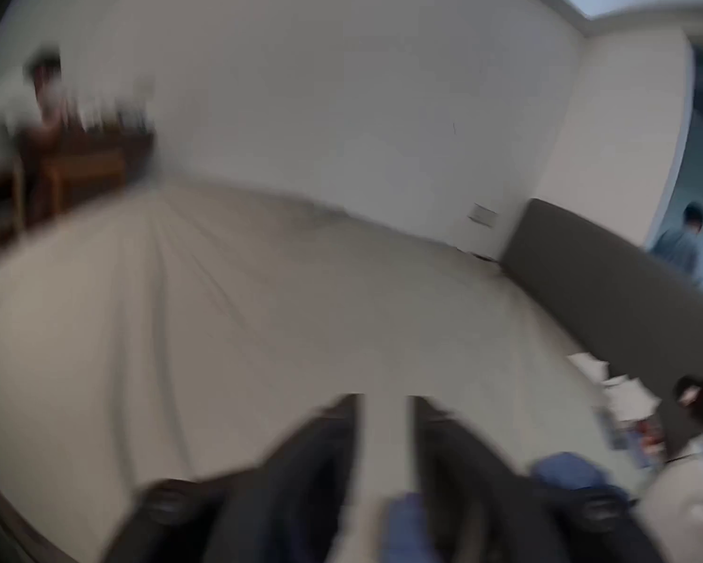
How far is the surface at [559, 229] from me, looking through this camera, in millimeters?
Answer: 1086
Range to the surface at [157, 271], in millimeters?
Answer: 524
Does the surface at [247, 279] lie beyond 400 mm of the camera?
Answer: yep
